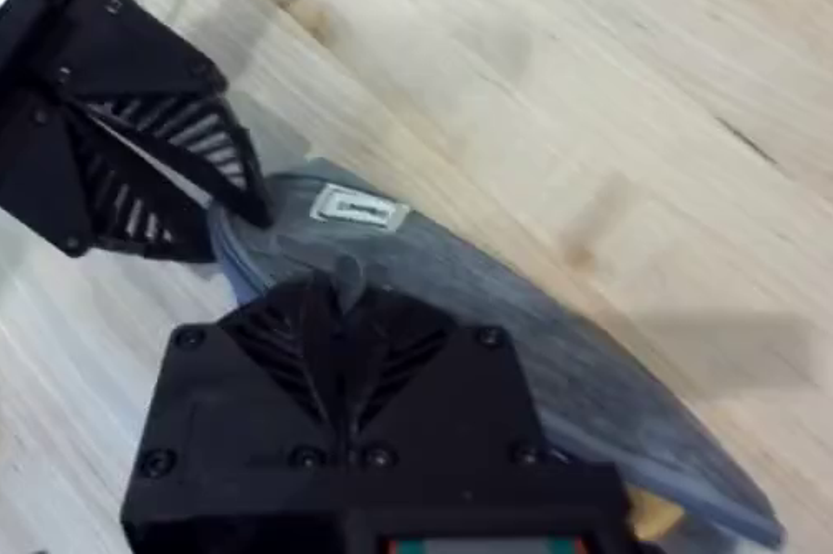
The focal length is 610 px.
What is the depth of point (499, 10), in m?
0.294
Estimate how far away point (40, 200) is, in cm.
21.3
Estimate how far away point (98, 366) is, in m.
0.320
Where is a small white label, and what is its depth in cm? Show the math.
Position in the image: (350, 205)
Edge pixels: (316, 200), (403, 220)
Size in pixels = √((403 - 316)² + (220 - 200)²) = 89 px
Real size ≈ 3.7 cm
Depth = focal length × real size / size in pixels = 610 × 3.7 / 89 = 25.4 cm
